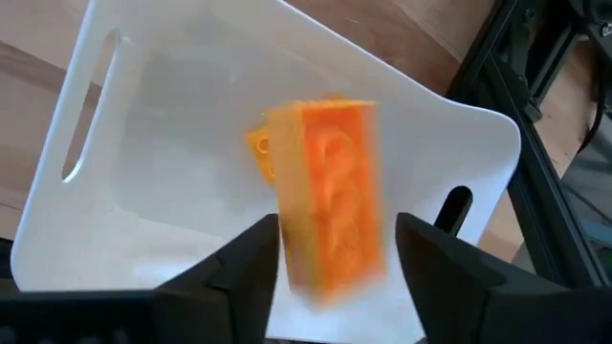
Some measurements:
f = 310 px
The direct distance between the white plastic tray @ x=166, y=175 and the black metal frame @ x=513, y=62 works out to 0.234 meters.
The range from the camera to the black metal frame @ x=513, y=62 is 0.207 meters.
